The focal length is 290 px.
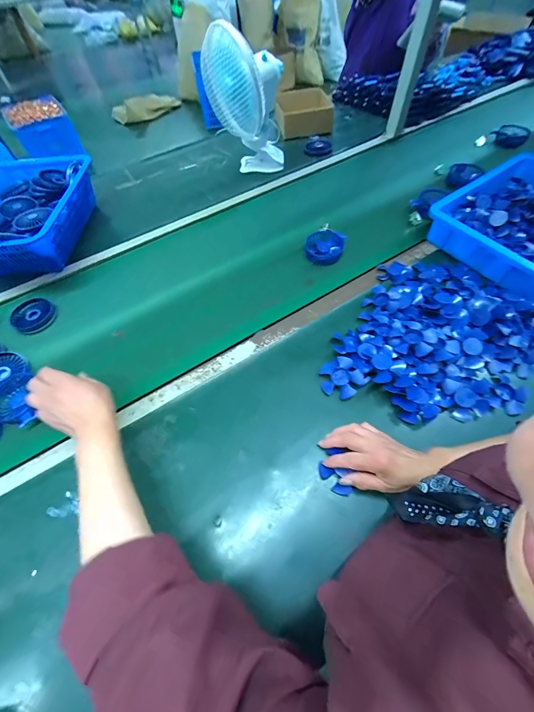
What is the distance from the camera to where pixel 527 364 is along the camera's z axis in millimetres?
511

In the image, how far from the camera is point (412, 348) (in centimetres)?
49.0

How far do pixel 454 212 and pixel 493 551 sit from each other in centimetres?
66.1

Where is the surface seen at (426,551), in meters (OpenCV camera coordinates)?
(0.139, 0.171, 0.258)

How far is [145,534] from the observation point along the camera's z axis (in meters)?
0.297

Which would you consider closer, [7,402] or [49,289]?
[7,402]

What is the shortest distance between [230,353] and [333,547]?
13.69 inches

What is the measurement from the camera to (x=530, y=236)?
618 millimetres

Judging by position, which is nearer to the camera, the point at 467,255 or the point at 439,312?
the point at 439,312

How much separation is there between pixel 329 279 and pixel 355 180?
1.379ft

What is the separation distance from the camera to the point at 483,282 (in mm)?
614

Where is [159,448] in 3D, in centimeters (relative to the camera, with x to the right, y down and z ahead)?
(-17.1, 14.7, 46.9)

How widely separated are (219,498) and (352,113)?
1.444m

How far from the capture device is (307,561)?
0.385 m

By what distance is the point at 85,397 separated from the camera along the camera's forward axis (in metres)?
0.400

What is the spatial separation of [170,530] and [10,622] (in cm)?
21.5

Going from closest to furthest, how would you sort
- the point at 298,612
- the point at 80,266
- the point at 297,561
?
the point at 298,612 < the point at 297,561 < the point at 80,266

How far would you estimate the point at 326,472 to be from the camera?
439 millimetres

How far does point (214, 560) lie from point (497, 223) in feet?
2.699

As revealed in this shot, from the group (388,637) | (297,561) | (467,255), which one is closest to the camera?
(388,637)

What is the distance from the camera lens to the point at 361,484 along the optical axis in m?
0.410

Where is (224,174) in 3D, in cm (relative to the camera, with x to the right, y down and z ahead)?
(-13.1, -56.1, 91.1)

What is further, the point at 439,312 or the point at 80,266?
the point at 80,266
